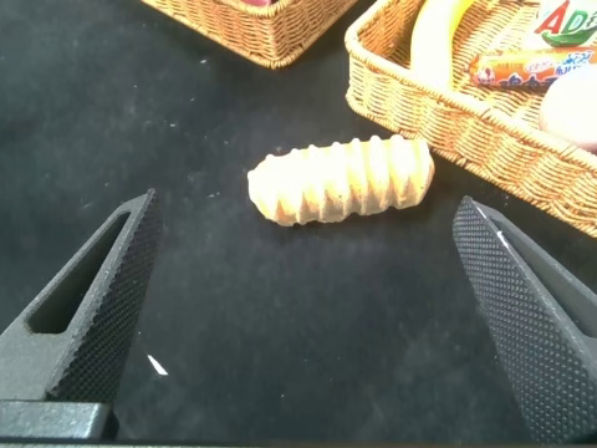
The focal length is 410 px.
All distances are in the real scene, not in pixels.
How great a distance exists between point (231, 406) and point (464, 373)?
15.6 centimetres

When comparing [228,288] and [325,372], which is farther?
[228,288]

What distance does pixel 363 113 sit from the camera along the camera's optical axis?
37.0 centimetres

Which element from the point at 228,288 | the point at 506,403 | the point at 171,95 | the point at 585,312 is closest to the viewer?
the point at 585,312

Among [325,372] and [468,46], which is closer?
[325,372]

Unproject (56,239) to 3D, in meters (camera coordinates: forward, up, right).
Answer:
(0.358, -0.014, -0.223)

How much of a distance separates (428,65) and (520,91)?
8.8 cm

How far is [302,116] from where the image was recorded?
38.5cm

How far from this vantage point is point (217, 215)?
1.139 feet

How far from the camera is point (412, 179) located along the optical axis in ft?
0.995

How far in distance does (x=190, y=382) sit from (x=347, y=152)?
0.208 m

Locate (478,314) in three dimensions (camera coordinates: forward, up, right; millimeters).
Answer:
(282, -62, 123)

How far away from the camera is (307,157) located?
32.0cm

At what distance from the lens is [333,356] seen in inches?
11.08

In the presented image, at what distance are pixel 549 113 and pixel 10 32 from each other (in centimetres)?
64.3

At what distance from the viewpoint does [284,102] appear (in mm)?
396

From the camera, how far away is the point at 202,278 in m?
0.322
